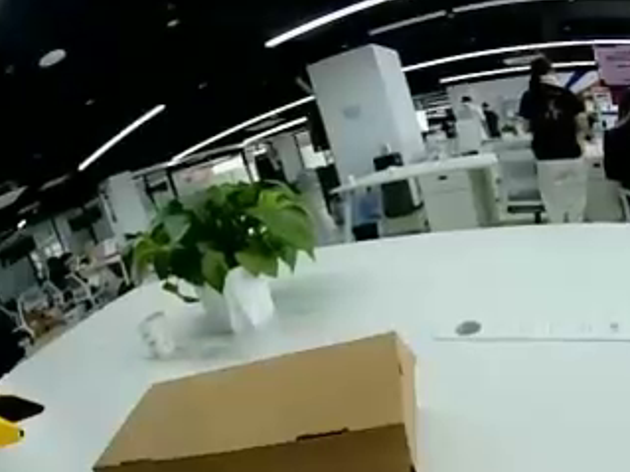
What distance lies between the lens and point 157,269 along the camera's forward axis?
0.75 m

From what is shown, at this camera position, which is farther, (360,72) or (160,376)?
(360,72)

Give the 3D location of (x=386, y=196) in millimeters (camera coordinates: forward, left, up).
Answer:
(5038, -845, 499)

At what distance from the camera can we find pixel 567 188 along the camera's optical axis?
2.52m

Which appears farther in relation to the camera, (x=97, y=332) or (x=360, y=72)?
(x=360, y=72)

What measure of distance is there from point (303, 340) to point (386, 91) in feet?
17.83

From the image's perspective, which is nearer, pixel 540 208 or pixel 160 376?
pixel 160 376

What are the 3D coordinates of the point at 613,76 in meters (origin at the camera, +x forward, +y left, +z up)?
(2.439, -2.150, 1.417)

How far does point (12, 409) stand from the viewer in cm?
26.1

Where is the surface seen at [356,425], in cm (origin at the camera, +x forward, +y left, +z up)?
(27.3, -3.0, -13.3)

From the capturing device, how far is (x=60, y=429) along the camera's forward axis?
0.62 meters

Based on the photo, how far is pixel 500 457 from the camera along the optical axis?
0.30 m

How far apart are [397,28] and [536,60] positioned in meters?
3.33

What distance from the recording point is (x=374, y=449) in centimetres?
26.9

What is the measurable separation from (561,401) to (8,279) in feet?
22.75

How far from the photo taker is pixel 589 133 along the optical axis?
2460mm

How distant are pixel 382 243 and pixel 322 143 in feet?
17.61

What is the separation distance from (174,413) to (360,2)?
434.8cm

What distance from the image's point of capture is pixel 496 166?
3073 millimetres

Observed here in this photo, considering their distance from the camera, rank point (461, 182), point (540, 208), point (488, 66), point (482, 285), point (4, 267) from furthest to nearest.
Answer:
point (488, 66) → point (4, 267) → point (461, 182) → point (540, 208) → point (482, 285)

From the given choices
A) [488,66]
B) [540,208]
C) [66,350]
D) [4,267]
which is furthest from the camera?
[488,66]

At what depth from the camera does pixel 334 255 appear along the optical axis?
121.8cm

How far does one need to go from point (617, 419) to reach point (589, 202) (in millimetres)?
2775
